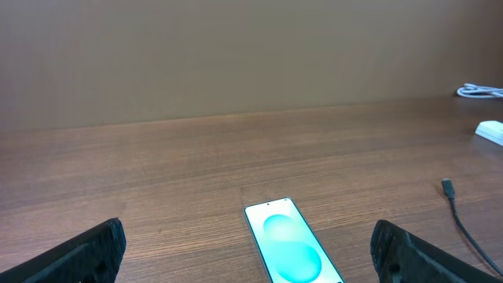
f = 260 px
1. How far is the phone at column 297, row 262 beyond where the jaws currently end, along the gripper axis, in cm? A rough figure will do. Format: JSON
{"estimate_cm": 12}
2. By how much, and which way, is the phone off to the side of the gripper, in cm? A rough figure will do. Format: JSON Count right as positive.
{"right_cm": 5}
